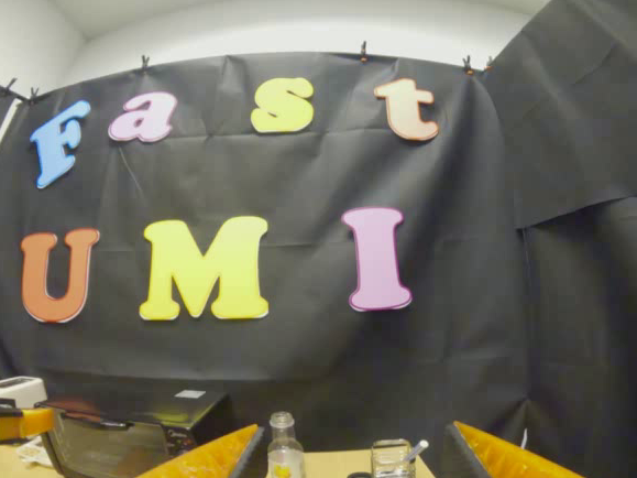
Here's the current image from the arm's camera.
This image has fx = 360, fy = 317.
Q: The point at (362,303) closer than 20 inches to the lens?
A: no
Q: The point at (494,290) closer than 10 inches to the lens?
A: no
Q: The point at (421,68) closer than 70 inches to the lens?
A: yes
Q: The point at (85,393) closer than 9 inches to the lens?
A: no
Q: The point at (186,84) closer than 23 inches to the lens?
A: no
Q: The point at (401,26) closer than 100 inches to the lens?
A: yes
